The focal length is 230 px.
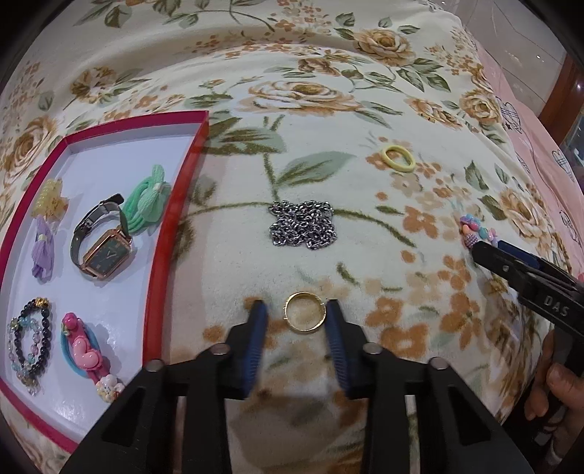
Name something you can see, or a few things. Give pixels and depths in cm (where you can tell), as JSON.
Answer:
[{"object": "yellow hair tie", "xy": [398, 158]}, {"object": "pink sheet", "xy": [548, 146]}, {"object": "silver chain", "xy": [302, 224]}, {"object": "gold ring", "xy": [305, 316]}, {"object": "watch", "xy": [102, 245], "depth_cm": 10.0}, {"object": "red tray", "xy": [165, 252], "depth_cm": 11.6}]

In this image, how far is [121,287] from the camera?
0.373 feet

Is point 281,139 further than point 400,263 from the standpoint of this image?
Yes

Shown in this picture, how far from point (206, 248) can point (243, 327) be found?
0.208 ft

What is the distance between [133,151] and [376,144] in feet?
0.848

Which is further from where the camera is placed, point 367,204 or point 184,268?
point 367,204

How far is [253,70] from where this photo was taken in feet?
0.922

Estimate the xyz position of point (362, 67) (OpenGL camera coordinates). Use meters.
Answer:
(0.148, 0.404, -0.360)

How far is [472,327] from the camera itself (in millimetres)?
112

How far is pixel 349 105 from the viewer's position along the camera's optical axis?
0.249 m

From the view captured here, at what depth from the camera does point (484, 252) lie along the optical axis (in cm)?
13.6

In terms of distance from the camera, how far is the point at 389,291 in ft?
0.431

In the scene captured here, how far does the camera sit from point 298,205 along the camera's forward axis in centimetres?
16.4

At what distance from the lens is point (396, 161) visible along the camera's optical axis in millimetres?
206

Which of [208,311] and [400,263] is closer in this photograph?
[208,311]

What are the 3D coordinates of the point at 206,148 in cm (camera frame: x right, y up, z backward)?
(-8.7, 9.9, -19.1)

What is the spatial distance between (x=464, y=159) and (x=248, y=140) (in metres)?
0.293

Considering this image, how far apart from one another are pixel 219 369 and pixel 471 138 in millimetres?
514
